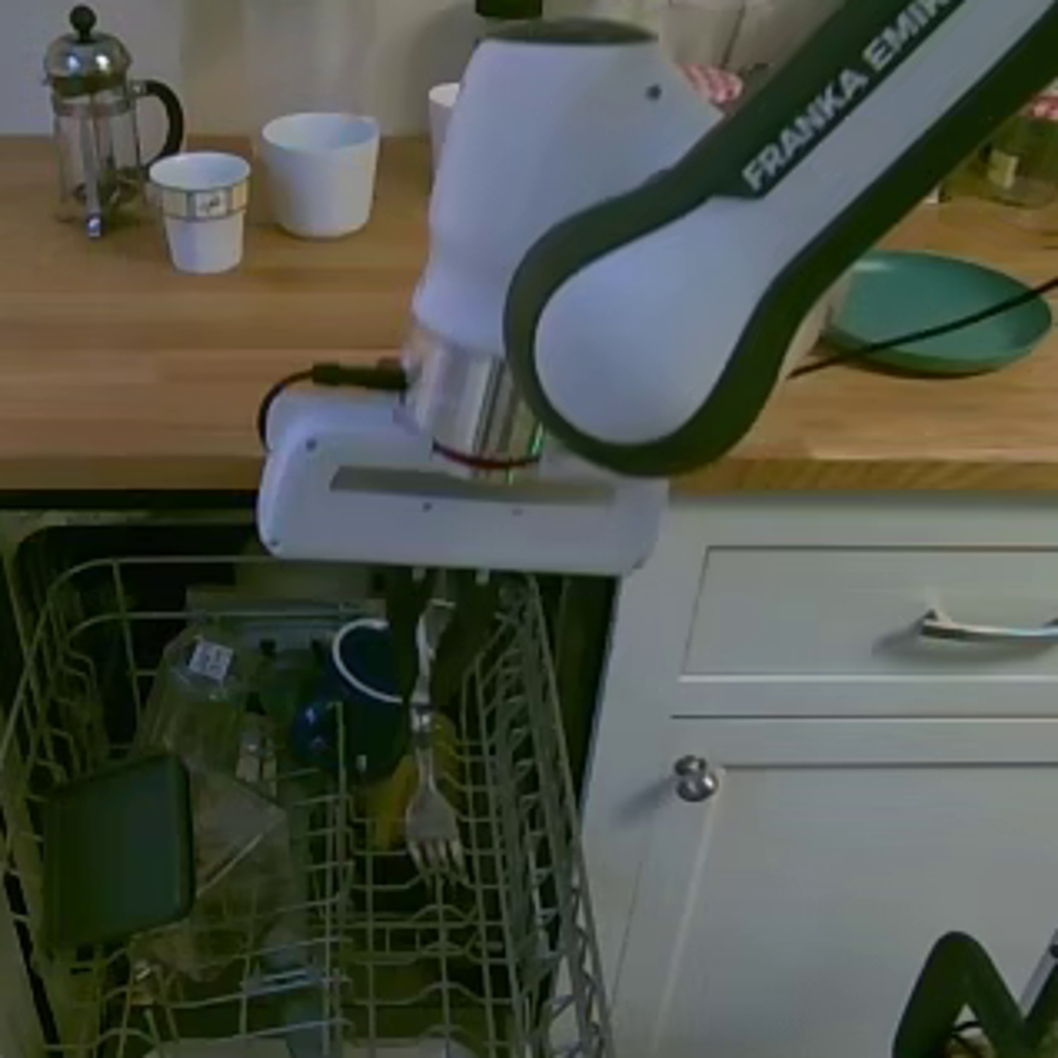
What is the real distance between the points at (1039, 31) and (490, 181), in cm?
21.0
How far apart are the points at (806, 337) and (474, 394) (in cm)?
14.4
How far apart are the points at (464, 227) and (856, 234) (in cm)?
18.0
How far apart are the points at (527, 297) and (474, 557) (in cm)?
20.4
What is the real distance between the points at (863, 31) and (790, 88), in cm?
2.5
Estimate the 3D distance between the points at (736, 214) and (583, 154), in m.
0.12
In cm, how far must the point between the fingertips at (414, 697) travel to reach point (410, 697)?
1.5
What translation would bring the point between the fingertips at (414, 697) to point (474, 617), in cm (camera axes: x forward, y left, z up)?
-4.2, -2.9, 4.5
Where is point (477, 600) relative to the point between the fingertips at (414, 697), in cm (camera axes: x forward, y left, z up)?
-4.8, -3.0, 5.3
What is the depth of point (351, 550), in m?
0.65
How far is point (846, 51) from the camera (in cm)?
39.5
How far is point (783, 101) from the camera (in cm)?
40.7
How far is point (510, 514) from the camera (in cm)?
64.3
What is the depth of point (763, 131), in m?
0.41
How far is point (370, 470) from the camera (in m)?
0.62
